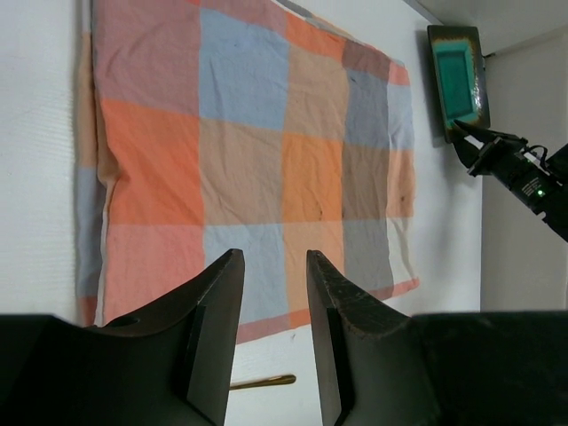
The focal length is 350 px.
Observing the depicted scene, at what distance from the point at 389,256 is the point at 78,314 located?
0.41 metres

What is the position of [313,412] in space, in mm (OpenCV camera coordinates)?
(34, 245, 435)

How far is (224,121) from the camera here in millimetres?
340

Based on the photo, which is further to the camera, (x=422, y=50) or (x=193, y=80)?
(x=422, y=50)

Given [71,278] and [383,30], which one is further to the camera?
[383,30]

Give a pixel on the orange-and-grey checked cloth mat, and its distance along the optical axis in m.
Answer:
(249, 151), 0.363 m

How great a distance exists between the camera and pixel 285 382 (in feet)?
1.33

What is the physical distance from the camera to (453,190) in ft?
2.23

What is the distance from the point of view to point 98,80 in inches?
10.42

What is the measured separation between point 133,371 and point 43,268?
254mm

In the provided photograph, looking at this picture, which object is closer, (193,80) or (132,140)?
(132,140)

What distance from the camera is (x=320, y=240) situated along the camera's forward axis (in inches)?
17.05

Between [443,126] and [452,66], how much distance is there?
114 mm

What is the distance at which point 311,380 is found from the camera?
1.420 ft

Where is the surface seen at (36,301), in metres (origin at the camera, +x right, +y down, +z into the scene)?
(-0.181, 0.060, 0.249)

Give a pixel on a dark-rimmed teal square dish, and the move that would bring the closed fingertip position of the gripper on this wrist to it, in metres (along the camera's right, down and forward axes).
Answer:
(457,80), offset (0.334, -0.281, 0.512)

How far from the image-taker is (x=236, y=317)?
13.3cm

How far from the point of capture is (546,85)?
0.74 metres

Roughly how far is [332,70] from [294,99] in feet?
0.26
